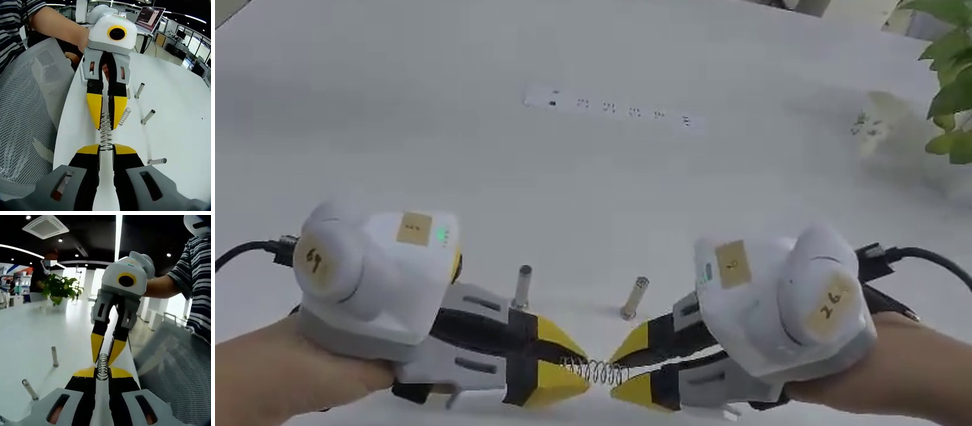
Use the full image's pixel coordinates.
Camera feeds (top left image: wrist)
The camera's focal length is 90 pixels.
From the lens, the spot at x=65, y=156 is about 17.0 cm away.
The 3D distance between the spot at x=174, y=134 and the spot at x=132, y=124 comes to 14.6 cm.
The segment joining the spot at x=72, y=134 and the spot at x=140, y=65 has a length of 43.4 cm.
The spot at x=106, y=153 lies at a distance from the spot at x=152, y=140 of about 12.2 cm.
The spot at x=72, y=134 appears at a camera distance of 20.2 cm.
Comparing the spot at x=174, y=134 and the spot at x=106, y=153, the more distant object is the spot at x=174, y=134.
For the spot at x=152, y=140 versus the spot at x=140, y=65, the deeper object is the spot at x=140, y=65.
